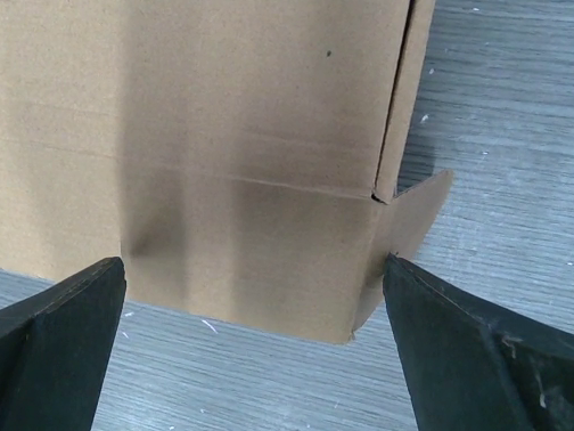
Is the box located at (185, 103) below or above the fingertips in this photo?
Above.
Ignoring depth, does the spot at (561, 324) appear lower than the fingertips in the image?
Yes.
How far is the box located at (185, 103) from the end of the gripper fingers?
Approximately 56 millimeters.
